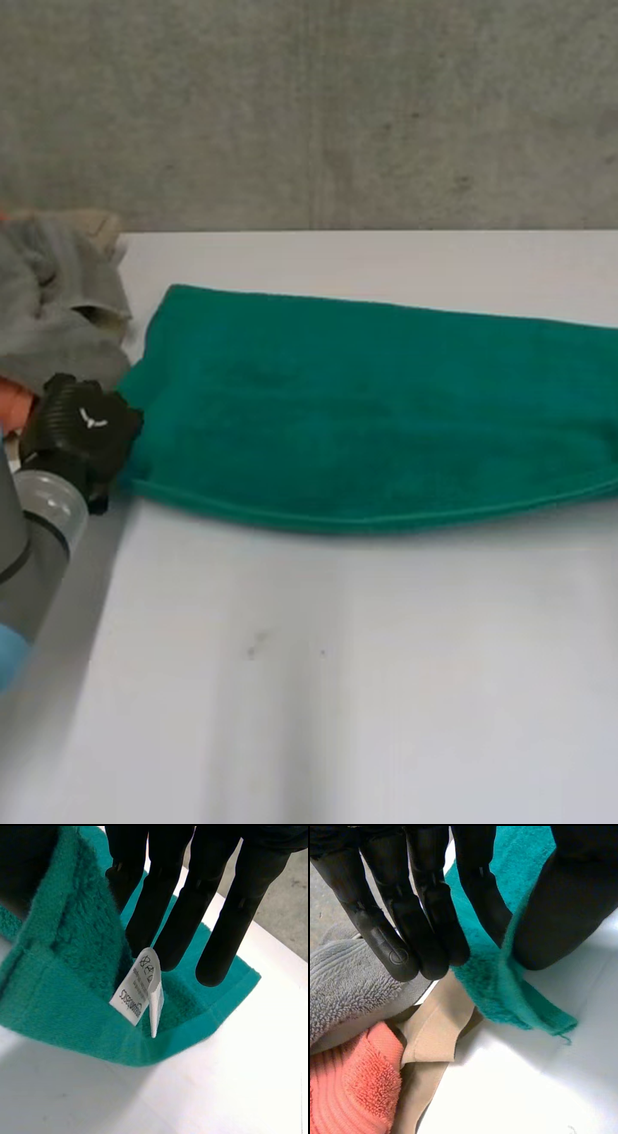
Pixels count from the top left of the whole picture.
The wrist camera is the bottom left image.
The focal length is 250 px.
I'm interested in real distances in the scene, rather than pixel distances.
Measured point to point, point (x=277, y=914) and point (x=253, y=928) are 3 inches apart.
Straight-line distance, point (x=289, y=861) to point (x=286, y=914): 4 inches.
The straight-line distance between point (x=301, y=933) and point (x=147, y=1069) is 21 inches.
